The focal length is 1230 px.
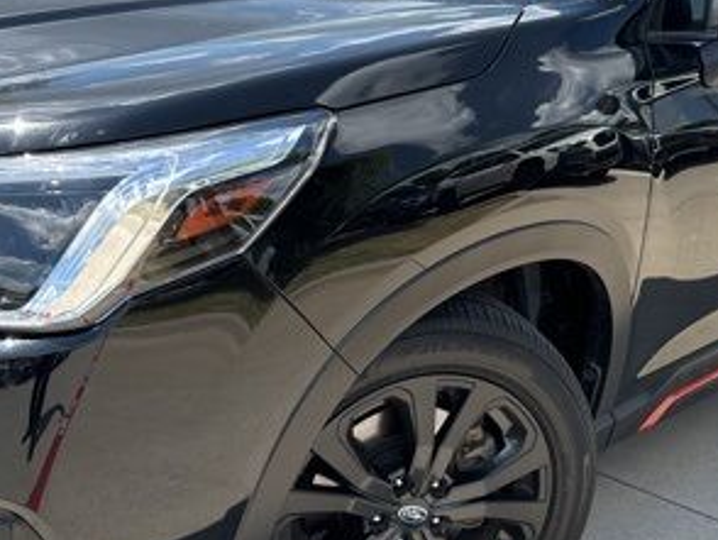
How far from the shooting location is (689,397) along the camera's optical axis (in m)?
3.04

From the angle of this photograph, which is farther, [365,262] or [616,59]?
[616,59]

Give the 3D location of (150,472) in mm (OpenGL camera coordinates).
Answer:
(-300, -290, -1791)

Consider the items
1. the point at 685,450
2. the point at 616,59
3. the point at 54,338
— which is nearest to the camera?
the point at 54,338

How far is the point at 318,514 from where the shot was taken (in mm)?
2177

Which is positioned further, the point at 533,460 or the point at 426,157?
the point at 533,460

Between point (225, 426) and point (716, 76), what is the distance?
1.38 meters

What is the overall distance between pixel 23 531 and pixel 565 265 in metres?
1.20

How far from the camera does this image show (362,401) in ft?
6.85

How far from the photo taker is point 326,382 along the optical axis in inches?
76.6

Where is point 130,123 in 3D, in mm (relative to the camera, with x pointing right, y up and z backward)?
(-327, 210, -1746)

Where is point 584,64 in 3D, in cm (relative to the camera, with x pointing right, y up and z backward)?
(43, 39, -230)

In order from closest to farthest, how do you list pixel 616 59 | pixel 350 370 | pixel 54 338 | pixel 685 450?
pixel 54 338, pixel 350 370, pixel 616 59, pixel 685 450

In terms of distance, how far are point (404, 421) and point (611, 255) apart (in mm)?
569

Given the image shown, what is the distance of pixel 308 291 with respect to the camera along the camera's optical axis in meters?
1.86

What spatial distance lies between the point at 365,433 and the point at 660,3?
1.07 metres

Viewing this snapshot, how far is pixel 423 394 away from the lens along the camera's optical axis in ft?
7.19

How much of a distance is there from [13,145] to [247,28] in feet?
1.85

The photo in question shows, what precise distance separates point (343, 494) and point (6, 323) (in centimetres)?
76

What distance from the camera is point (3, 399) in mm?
1650

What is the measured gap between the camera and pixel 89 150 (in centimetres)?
172

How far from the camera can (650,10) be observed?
2471 millimetres

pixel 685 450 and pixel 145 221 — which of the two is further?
pixel 685 450
